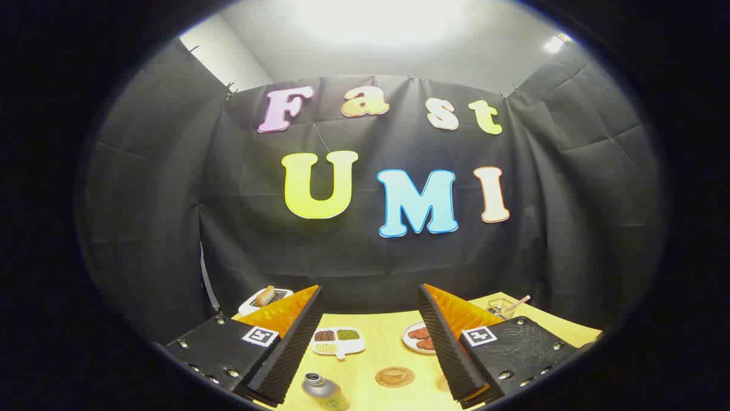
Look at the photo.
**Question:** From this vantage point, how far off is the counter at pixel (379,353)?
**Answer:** ~0.370 m

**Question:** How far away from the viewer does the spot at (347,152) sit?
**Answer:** ~0.738 m

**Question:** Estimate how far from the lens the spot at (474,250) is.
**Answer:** ~0.706 m

